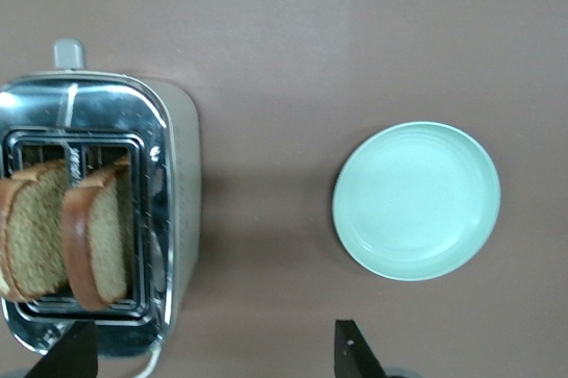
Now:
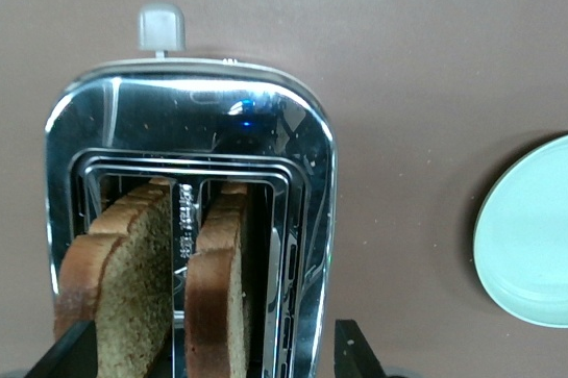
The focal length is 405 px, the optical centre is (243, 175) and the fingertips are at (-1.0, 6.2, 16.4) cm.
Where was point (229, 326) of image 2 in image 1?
[89, 227]
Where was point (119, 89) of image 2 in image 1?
[30, 89]
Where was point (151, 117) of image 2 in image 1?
[50, 106]
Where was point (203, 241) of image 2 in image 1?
[83, 183]
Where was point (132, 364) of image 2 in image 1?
[43, 273]
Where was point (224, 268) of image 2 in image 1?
[89, 193]
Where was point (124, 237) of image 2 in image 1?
[33, 182]
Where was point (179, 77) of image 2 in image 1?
[67, 82]
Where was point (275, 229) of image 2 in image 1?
[132, 177]
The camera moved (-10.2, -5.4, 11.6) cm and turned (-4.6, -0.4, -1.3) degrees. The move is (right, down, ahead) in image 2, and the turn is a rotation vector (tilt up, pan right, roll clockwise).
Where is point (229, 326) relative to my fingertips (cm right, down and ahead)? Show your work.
Match in image 1: (89, 227)
Lens distortion: small
Without the rotation = (89, 227) rotated by (4.6, 0.4, 1.3) degrees = (92, 191)
Disparity in x = 92 − 229 = -137 px
Pixels from centre = 92 − 243 = -151 px
Depth = (focal length × move right − pixels from centre × move ahead) / disparity = (405 × (-10.2) − (-151) × 11.6) / (-137) = (-4131 − (-1751.6)) / (-137) = -2379.4 / (-137) = 17.4 cm
Right of the camera = (x − centre x) × depth / focal length = (229 − 243) × 17.4 / 405 = -0.6 cm
Down from the camera = (y − centre y) × depth / focal length = (326 − 175) × 17.4 / 405 = 6.5 cm
From the fingertips = (right, down, depth) − fingertips = (-0.6, 6.5, 17.4) − (-1.0, 6.2, 16.4) = (0.4, 0.3, 1.0) cm
Between the fingers? maybe
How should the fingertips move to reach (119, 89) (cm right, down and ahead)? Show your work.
Match in image 1: (30, 89)
Lens distortion: small
Without the rotation = (30, 89) rotated by (4.6, 0.4, 1.3) degrees = (32, 50)
Disparity in x = 32 − 119 = -87 px
Pixels from centre = 32 − 243 = -211 px
Depth = (focal length × move right − pixels from centre × move ahead) / disparity = (405 × (-10.2) − (-211) × 11.6) / (-87) = (-4131 − (-2447.6)) / (-87) = -1683.4 / (-87) = 19.3 cm
Right of the camera = (x − centre x) × depth / focal length = (119 − 243) × 19.3 / 405 = -5.9 cm
Down from the camera = (y − centre y) × depth / focal length = (89 − 175) × 19.3 / 405 = -4.1 cm
From the fingertips = (right, down, depth) − fingertips = (-5.9, -4.1, 19.3) − (-1.0, 6.2, 16.4) = (-4.9, -10.3, 2.9) cm
Between the fingers? no
